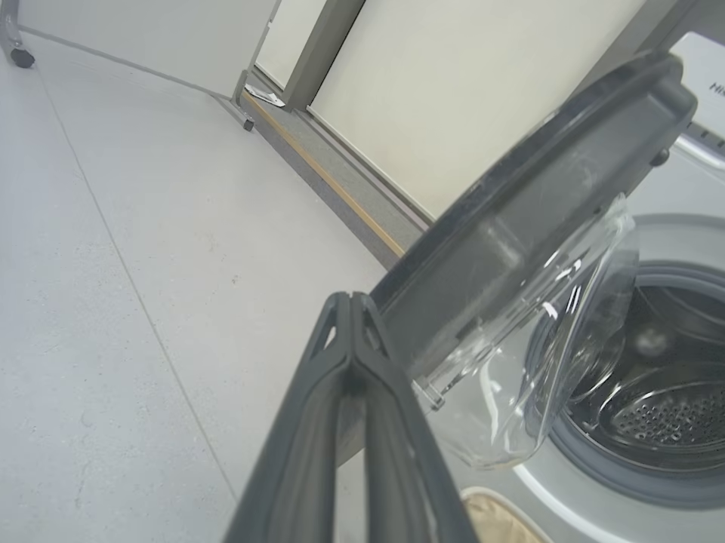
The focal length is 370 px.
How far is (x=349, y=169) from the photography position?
5.799 ft

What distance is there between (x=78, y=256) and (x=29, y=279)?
10.7 cm

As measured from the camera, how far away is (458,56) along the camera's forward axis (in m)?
1.581

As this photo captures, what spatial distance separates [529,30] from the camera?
54.68 inches

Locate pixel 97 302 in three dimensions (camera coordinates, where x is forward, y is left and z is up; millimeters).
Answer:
(685, 503, -60)

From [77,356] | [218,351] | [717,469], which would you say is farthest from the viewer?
[218,351]

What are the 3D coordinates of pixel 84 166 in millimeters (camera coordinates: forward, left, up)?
(972, 761, 287)

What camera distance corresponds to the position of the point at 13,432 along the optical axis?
46.6 centimetres

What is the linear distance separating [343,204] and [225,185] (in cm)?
52.8

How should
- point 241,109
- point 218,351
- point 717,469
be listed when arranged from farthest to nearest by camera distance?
1. point 241,109
2. point 218,351
3. point 717,469

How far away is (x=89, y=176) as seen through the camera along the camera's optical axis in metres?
0.948

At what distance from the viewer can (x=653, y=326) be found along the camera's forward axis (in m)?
0.755

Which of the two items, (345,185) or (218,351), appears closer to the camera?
(218,351)

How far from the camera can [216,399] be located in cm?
67.2

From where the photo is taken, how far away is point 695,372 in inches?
27.93

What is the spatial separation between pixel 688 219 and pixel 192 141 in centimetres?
155.5

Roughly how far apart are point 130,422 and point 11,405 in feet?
0.505

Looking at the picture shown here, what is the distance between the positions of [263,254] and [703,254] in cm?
98.2

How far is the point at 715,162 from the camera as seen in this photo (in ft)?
1.417

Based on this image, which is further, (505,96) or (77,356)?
(505,96)

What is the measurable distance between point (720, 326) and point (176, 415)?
0.984 metres

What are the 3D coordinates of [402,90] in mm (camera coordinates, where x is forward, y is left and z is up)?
(1757, -186, 874)

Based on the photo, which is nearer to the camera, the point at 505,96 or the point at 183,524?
the point at 183,524
